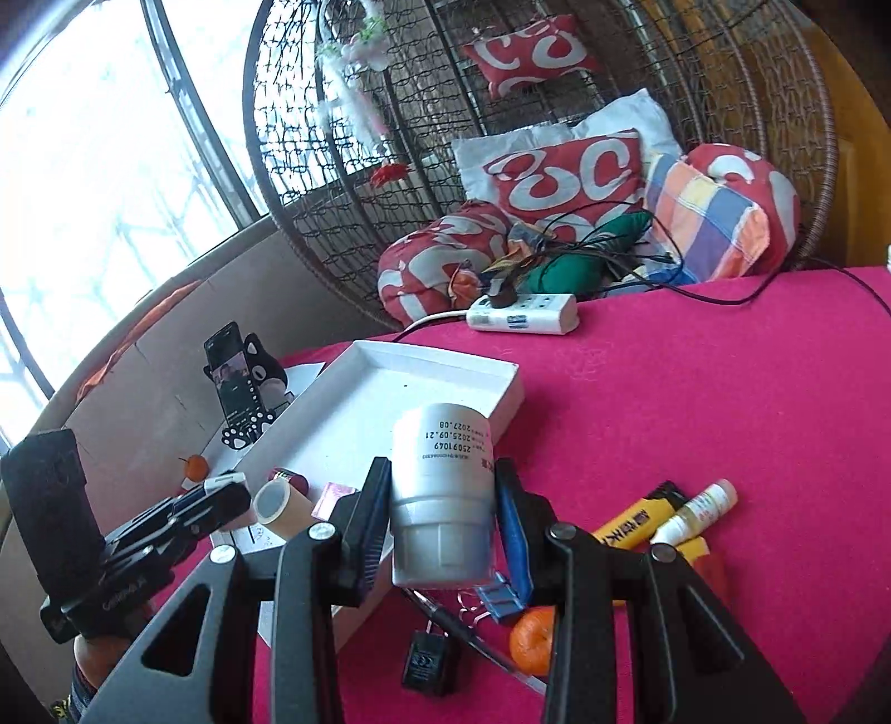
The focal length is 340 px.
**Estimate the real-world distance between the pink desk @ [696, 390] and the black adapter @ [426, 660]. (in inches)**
about 11.0 in

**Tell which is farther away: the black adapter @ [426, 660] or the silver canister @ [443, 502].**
the black adapter

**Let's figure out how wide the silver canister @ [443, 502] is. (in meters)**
about 0.032 m

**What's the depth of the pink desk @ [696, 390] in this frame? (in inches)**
about 8.9 in

